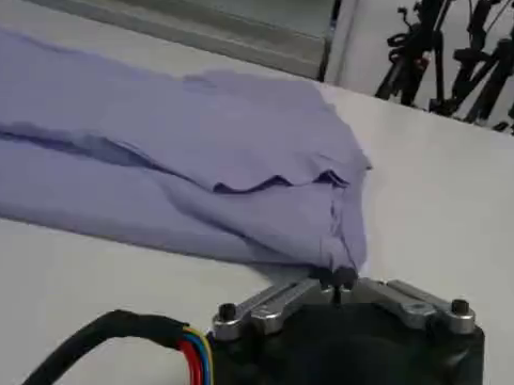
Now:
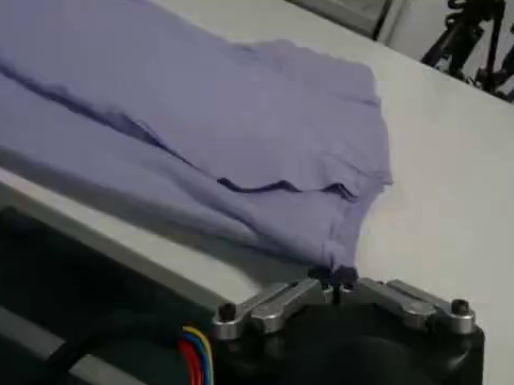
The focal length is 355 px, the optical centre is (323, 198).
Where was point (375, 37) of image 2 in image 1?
[322, 79]
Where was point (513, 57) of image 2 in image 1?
[461, 82]
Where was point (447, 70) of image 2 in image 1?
[399, 103]
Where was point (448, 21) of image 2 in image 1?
[391, 57]
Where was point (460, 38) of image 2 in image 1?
[406, 73]
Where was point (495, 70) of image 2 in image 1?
[446, 98]
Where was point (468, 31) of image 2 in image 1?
[413, 64]
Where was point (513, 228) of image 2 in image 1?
out of view
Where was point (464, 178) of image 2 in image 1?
[445, 211]
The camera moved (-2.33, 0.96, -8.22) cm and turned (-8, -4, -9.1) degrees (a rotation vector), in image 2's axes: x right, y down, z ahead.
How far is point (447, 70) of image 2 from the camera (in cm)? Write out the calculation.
In image 1: (399, 103)
Lens distortion: small
Corrected for the turn = (399, 103) rotated by (8, 4, 9.1) degrees = (449, 62)
Disparity in y = 62 - 70 = -8 px, too small to triangulate
Estimated depth ≈ 106.6 cm
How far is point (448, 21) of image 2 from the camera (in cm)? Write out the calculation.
In image 1: (391, 57)
Lens distortion: small
Corrected for the turn = (391, 57) rotated by (8, 4, 9.1) degrees = (450, 9)
Disparity in y = 9 - 21 = -12 px
Pixels from centre = 9 - 198 = -189 px
Depth = (focal length * move down - pixels from centre * move ahead) / disparity = (355 * 0.96 - (-189) * (-8.22)) / (-12) = (340.8 - 1553.58) / (-12) = -1212.78 / (-12) = 101.1 cm
